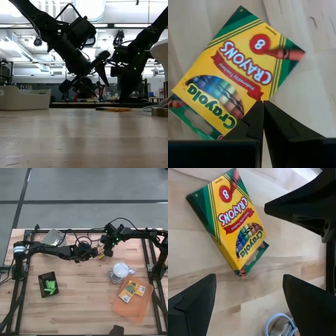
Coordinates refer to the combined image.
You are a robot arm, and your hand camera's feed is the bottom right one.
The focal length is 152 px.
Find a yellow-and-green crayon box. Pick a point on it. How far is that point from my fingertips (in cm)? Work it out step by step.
Where the fingertips would meet: pixel (250, 279), depth ≈ 11.0 cm
Yellow-and-green crayon box: pixel (234, 221), depth ≈ 17.0 cm
Forward = object depth − fingertip depth = 17.0 − 11.0 = 6.0 cm
Right of the fingertips ≈ -1.2 cm
Down from the fingertips ≈ -5.5 cm
Total distance = √(forward² + right² + down²) = √(6.0² + (-1.2)² + (-5.5)²) = 8.2 cm
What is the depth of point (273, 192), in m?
0.240
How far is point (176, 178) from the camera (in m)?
0.137
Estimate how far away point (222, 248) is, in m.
0.164
